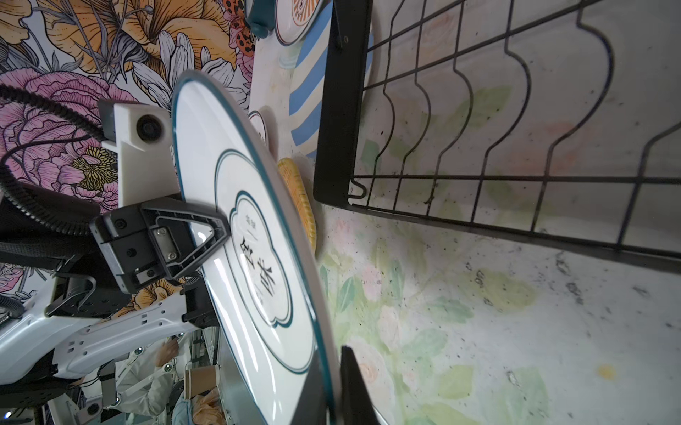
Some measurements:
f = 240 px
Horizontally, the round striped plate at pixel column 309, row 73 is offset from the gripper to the left.
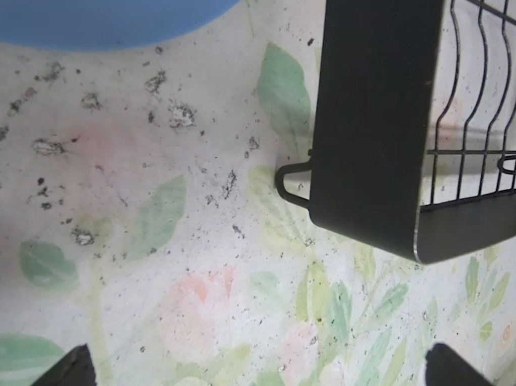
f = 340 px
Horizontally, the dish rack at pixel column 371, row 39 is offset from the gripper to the right.
